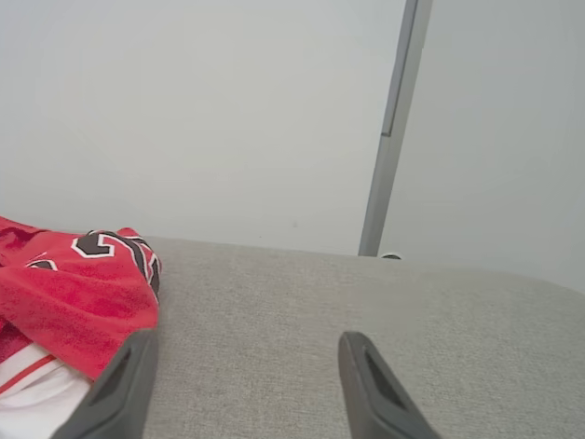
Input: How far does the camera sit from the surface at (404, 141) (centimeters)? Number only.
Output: 69.8
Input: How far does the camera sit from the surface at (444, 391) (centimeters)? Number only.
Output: 29.7
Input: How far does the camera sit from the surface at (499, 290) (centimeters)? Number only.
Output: 45.2
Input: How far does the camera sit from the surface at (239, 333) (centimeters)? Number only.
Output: 31.9
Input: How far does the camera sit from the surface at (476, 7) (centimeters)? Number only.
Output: 62.6
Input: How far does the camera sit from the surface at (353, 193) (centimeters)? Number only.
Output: 68.7
